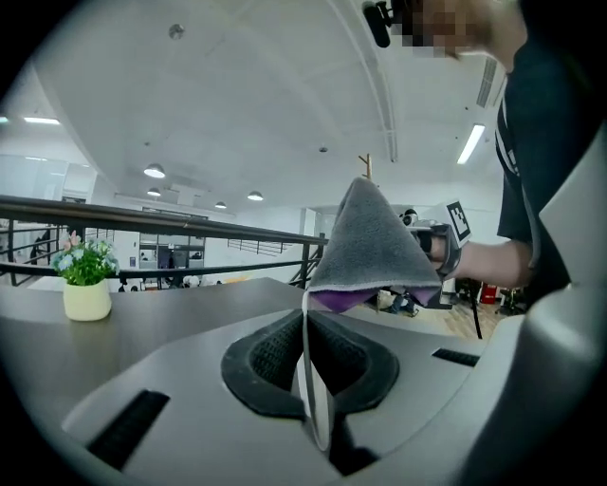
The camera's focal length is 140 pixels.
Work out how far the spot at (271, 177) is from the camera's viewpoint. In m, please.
approximately 5.249 m

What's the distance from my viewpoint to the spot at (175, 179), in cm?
approximately 439.9 cm

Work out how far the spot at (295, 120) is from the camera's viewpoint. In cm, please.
approximately 267.0 cm

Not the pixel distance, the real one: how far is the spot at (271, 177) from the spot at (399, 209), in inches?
approximately 180.8 in

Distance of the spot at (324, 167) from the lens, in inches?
approximately 175.5 in

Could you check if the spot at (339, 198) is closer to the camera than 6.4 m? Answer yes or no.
yes

